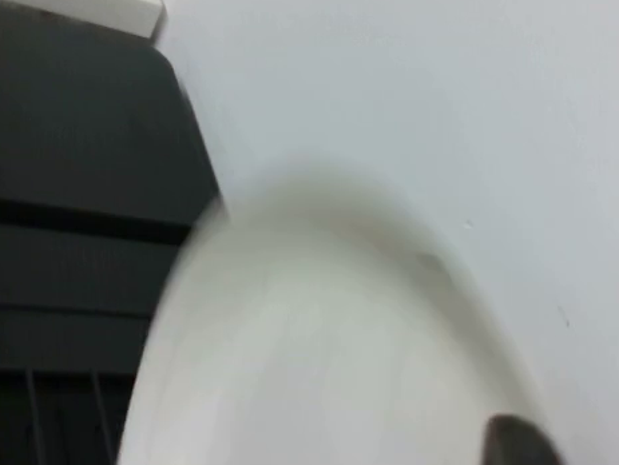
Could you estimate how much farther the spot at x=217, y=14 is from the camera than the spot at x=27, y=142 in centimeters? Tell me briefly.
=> by 18.8cm
